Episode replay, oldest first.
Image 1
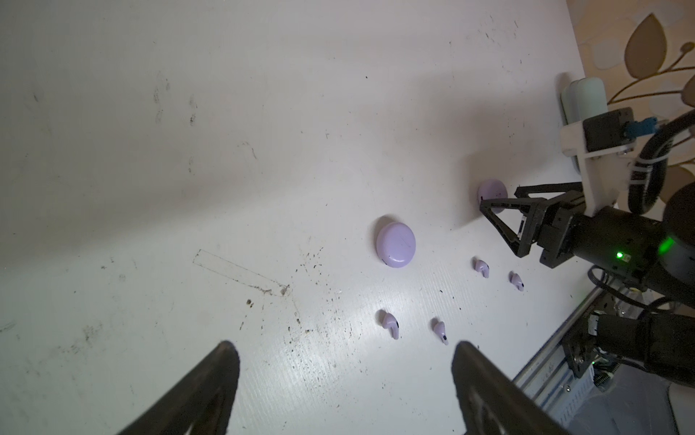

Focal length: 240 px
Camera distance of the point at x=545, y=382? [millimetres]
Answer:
396
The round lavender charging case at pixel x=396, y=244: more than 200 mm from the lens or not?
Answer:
Yes.
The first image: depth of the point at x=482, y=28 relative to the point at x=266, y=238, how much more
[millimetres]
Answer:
171
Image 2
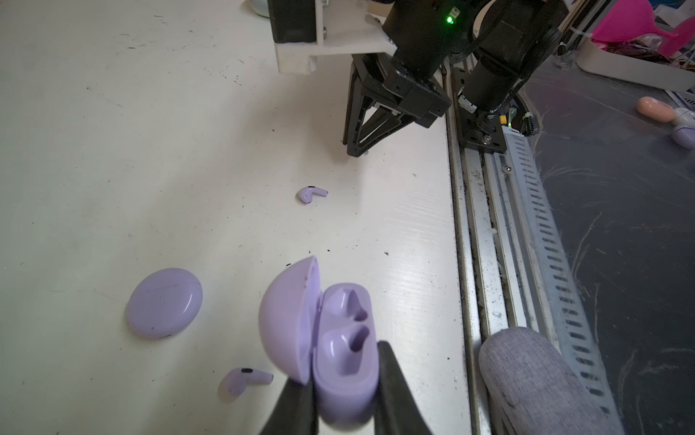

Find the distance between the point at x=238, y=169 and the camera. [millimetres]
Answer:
280
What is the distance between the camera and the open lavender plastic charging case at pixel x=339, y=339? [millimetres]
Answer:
82
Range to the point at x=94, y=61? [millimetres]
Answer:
333
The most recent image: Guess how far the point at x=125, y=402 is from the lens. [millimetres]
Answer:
168
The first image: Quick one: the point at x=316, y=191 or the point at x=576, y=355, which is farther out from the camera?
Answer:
point at x=576, y=355
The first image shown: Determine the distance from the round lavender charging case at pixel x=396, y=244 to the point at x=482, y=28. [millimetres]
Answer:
389
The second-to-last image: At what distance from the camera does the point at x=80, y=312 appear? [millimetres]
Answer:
177
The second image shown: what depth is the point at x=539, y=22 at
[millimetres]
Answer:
270
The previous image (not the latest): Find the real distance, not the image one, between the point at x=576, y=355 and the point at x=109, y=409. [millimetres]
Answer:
632
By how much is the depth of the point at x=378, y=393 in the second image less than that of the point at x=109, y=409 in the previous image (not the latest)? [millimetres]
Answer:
105
